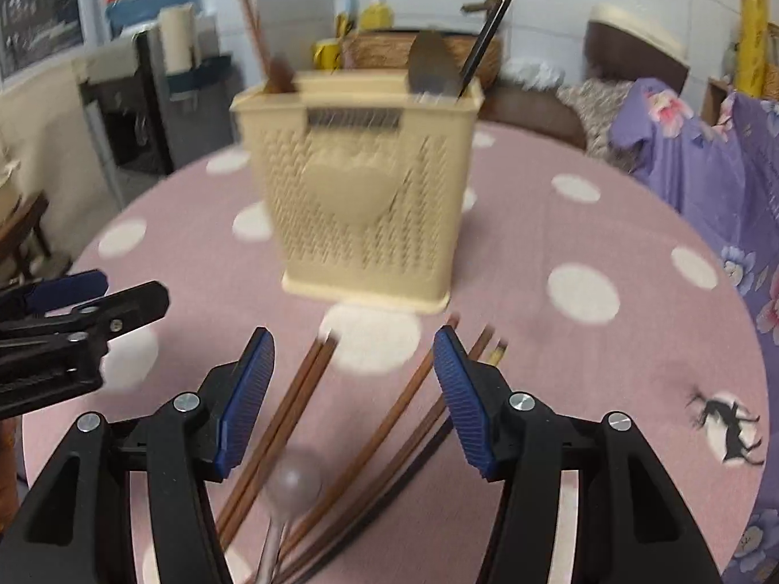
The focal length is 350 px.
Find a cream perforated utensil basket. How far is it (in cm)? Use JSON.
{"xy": [361, 199], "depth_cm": 20.7}
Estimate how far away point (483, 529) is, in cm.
12.8
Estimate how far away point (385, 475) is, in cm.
16.0
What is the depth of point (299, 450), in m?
0.18
